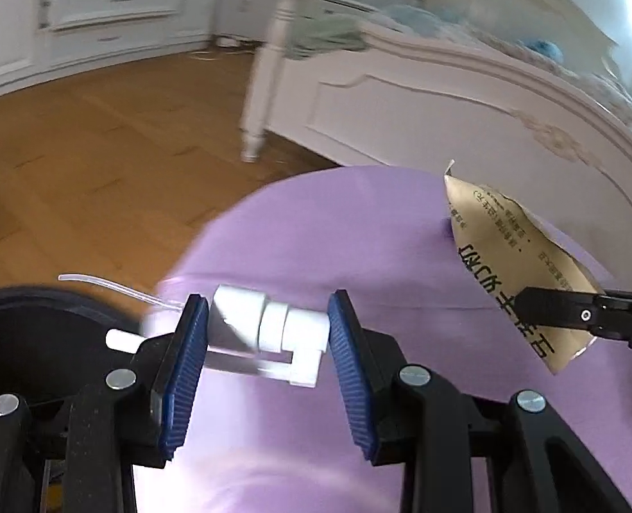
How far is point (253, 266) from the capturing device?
0.851 feet

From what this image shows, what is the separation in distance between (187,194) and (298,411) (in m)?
1.10

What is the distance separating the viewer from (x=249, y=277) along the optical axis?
0.25m

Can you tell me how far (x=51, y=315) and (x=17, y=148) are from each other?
3.954ft

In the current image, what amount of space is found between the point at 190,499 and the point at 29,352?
29.3 cm

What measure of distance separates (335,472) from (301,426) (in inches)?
1.19

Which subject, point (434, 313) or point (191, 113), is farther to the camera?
point (191, 113)

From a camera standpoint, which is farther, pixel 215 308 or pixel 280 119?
pixel 280 119

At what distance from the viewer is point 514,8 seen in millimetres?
2237

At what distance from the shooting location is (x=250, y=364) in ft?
0.41

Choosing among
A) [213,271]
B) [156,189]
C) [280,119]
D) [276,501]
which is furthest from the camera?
[280,119]

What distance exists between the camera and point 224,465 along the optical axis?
0.524 feet

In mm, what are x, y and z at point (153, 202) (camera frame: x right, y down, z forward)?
(-488, -157, 1109)

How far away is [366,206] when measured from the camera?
36.2cm

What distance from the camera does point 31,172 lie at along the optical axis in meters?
1.01

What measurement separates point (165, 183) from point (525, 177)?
1.14 meters

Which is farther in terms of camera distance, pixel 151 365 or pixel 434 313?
pixel 434 313

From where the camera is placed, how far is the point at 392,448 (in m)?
0.07

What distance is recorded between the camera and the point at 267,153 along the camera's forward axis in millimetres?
1535

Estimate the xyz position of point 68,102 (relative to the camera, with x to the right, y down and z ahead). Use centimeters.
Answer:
(-109.1, -66.4, 140.3)

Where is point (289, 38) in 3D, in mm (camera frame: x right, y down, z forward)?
(-74, -704, 1145)

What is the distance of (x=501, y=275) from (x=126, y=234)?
991 millimetres

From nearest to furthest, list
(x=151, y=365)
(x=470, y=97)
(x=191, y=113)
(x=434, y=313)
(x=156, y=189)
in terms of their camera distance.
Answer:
(x=151, y=365) → (x=434, y=313) → (x=470, y=97) → (x=156, y=189) → (x=191, y=113)
